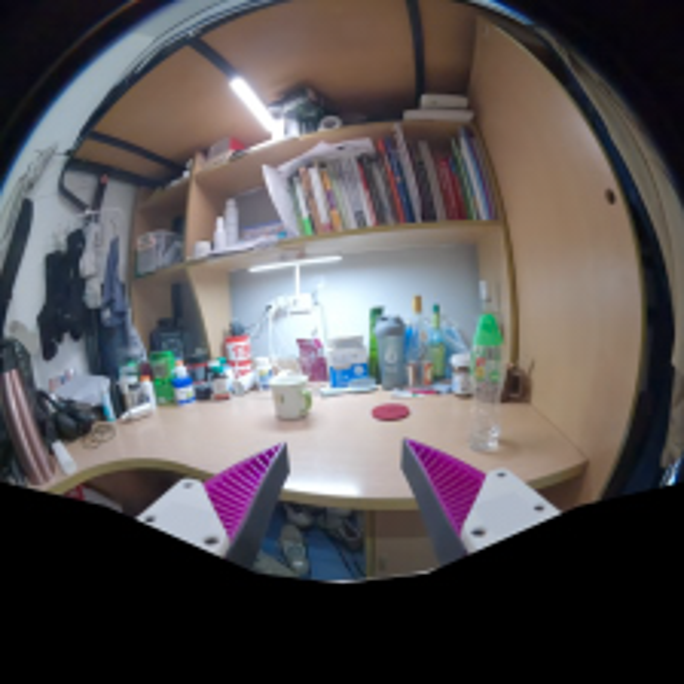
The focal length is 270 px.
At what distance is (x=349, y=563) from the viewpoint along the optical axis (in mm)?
830

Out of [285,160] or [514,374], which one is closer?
[514,374]

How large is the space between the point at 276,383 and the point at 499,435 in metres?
0.503

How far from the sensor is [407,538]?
0.480 meters

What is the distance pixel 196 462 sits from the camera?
1.334 ft

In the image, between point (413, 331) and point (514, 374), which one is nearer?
point (514, 374)

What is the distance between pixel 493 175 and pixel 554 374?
55.2cm

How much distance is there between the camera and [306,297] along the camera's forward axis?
3.563ft

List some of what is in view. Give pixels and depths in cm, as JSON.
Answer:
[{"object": "white cup", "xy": [294, 398], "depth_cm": 61.5}, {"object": "wooden desk", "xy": [306, 453], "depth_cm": 45.5}]

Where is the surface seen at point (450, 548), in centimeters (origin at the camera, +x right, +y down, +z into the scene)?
(3.6, 6.8, 6.2)

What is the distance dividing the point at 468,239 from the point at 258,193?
0.893 meters

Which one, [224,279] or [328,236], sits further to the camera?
[224,279]

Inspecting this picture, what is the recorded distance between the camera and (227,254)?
2.292ft

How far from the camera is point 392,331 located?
75.2cm

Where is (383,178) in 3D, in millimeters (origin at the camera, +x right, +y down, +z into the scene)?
(117, -464, 659)

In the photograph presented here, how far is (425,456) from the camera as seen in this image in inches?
4.79

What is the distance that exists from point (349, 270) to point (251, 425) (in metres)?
0.703

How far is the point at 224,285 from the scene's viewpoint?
986 millimetres
